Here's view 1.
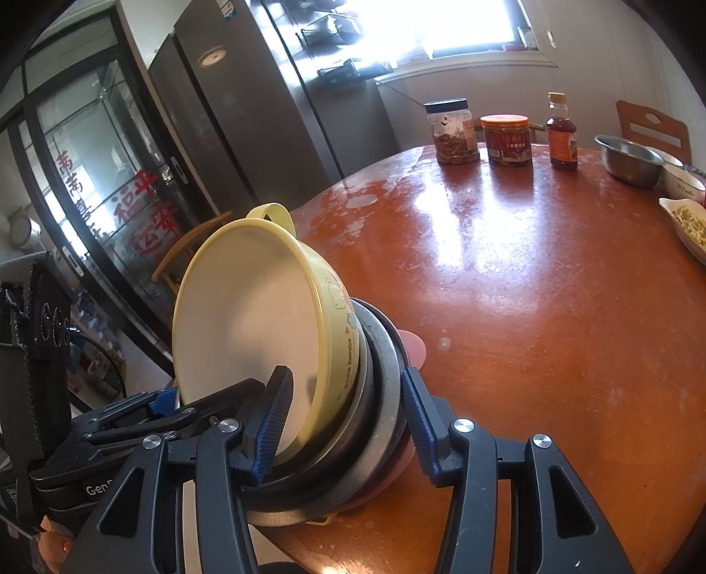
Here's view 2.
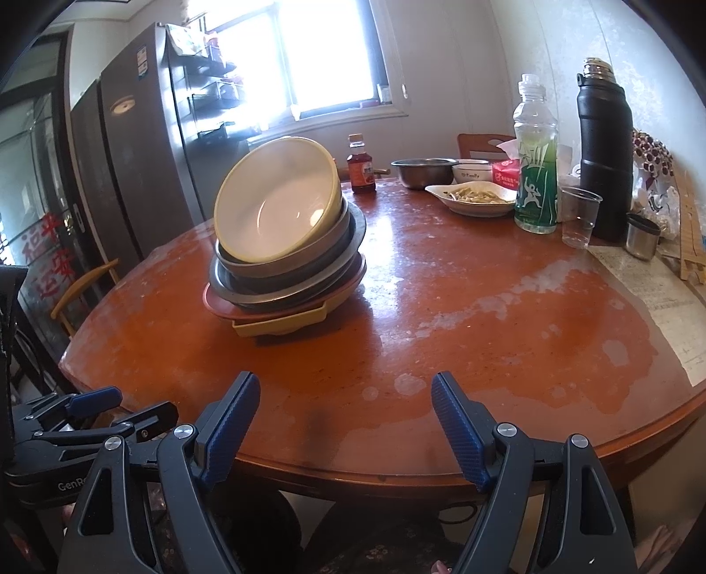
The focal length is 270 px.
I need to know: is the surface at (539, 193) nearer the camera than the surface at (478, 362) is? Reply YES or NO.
NO
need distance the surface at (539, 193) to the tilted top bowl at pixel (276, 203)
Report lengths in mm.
335 mm
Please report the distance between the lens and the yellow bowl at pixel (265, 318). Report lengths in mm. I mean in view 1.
150 mm
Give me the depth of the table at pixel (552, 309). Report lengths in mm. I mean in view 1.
185 mm
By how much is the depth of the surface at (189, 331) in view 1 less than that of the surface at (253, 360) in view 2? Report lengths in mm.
61 mm
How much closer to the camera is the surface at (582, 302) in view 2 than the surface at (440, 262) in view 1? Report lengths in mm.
95 mm
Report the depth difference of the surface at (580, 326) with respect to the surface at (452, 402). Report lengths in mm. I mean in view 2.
74 mm
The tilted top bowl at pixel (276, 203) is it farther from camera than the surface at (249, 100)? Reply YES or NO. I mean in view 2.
NO
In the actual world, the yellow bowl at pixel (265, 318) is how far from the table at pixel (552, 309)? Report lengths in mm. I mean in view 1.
223 mm
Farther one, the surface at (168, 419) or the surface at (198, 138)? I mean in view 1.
The surface at (198, 138)
